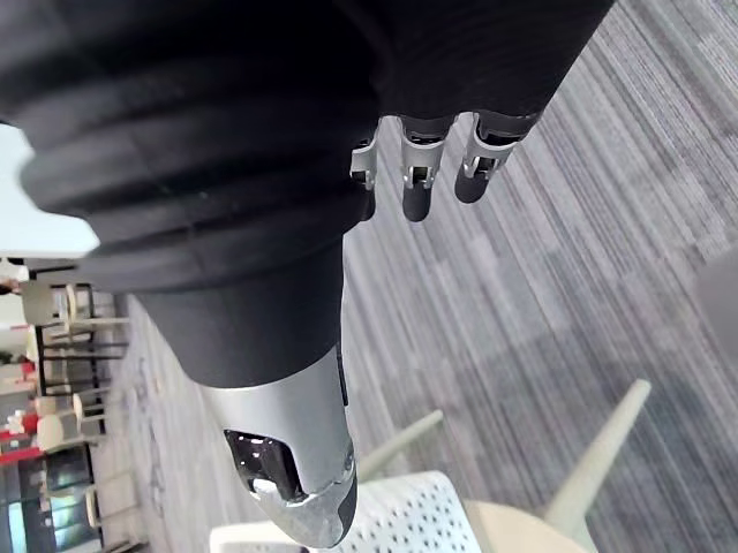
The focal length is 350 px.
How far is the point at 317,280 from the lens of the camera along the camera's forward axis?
0.061 m

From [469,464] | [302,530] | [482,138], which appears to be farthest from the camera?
[469,464]

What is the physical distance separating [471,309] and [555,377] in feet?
0.686

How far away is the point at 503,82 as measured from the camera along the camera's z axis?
0.267 feet

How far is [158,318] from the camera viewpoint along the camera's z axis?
0.061 m

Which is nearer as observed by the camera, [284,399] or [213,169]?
[213,169]

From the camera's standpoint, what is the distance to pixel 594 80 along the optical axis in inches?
23.51

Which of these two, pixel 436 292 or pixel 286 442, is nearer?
pixel 286 442

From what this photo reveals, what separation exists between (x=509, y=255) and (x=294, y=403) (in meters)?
0.717

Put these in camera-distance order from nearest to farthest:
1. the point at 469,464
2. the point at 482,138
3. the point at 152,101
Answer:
the point at 152,101, the point at 482,138, the point at 469,464

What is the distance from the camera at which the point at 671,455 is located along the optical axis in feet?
1.728

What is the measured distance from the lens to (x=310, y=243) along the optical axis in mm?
56

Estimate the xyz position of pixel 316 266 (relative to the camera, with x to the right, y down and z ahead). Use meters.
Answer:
(-0.008, -0.004, 0.060)

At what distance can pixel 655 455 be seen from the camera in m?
0.542

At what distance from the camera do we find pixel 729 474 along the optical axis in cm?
47.8

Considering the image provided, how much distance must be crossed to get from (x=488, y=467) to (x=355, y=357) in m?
0.441

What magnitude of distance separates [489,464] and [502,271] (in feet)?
1.368

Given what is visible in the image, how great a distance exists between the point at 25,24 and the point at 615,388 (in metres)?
0.738

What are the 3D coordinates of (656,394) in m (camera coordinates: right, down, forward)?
(0.460, 0.162, 0.541)

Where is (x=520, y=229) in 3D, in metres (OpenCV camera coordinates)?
(0.316, -0.120, 0.691)

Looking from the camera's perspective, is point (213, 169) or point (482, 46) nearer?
point (213, 169)

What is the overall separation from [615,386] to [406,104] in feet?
2.230

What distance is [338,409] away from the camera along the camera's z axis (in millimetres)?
83
